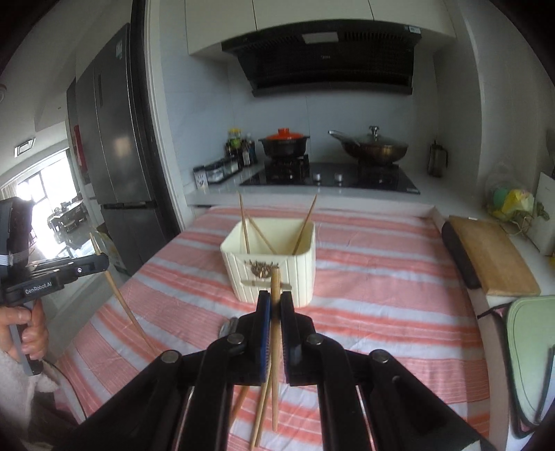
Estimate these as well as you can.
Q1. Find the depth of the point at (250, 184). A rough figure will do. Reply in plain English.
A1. Roughly 0.90 m from the viewpoint.

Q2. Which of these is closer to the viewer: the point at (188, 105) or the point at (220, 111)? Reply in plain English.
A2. The point at (188, 105) is the nearer one.

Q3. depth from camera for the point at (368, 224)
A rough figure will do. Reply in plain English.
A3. I'd estimate 0.61 m.

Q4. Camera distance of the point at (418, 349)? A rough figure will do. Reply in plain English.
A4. Around 0.26 m.

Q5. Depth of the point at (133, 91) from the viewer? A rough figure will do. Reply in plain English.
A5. Close to 0.61 m.

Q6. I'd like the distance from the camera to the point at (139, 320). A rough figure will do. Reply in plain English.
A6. Approximately 0.38 m.

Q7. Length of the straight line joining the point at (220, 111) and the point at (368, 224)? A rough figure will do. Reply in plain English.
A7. Around 1.02 m.

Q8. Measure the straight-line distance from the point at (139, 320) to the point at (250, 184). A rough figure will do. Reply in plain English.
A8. Estimated: 0.69 m.

